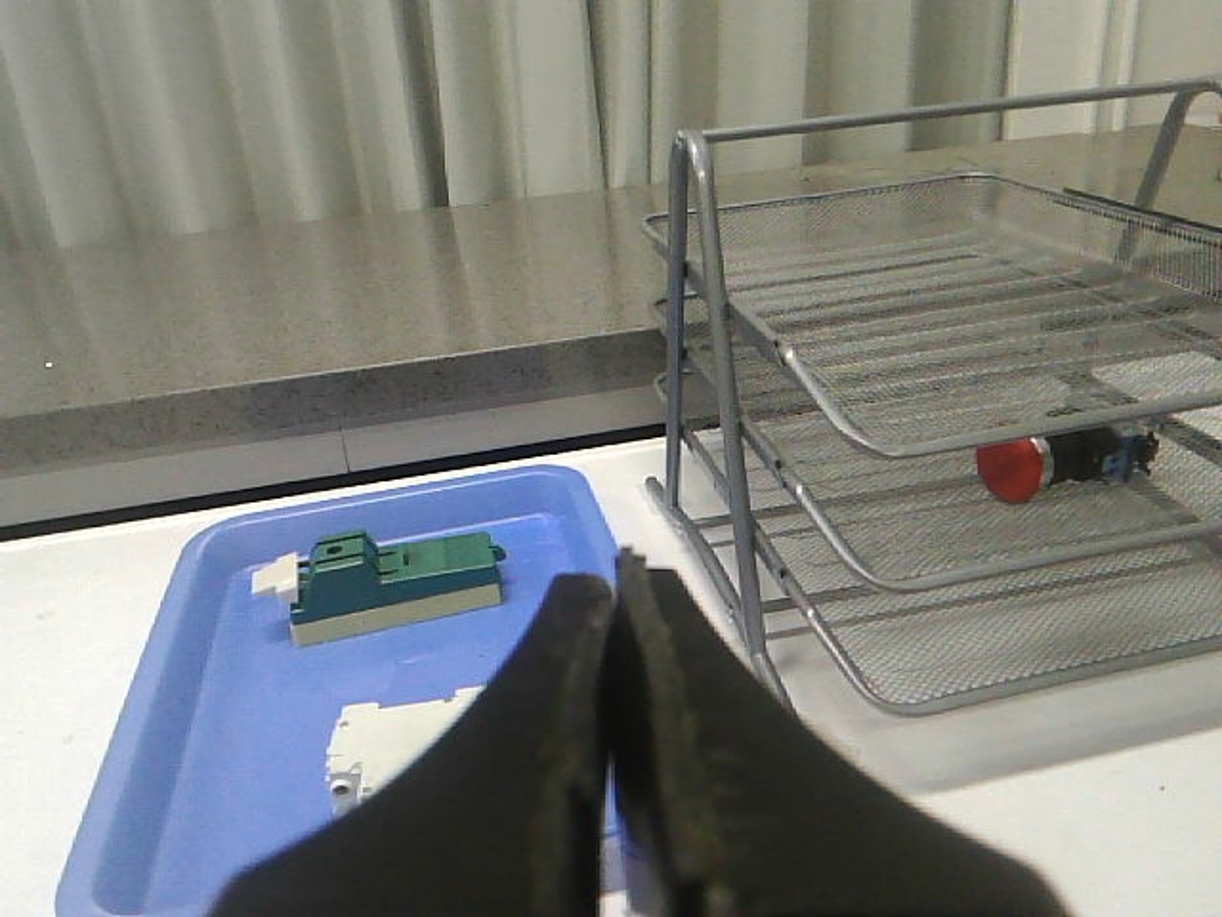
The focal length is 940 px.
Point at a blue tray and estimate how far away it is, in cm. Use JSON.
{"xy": [214, 768], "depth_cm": 44.6}
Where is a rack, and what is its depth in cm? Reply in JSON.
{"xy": [875, 333], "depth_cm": 51.7}
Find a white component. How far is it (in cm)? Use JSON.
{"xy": [379, 740], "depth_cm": 40.8}
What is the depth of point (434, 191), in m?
1.186
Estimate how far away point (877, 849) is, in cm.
6.3
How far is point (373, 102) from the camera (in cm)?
112.3
